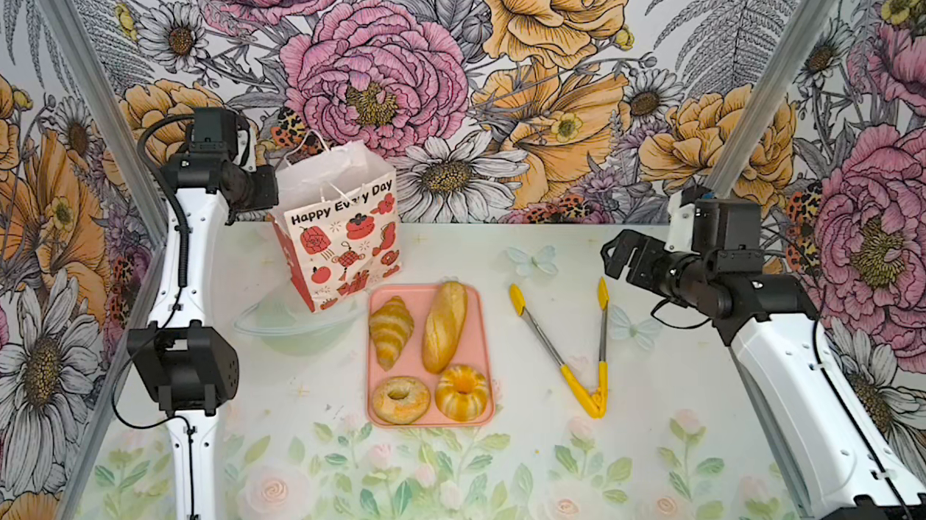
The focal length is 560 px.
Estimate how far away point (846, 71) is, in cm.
85.7
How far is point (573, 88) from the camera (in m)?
1.021
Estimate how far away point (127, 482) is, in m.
0.884
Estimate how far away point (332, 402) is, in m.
0.966
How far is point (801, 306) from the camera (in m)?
0.534
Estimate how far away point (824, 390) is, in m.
0.473
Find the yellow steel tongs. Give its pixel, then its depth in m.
(597, 402), 0.945 m
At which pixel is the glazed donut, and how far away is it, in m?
(396, 400), 0.933 m
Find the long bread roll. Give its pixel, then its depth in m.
(447, 310), 1.043 m
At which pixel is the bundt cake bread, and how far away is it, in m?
(462, 392), 0.944 m
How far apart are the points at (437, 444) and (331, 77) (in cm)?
66.4
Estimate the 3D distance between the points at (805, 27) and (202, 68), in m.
1.012
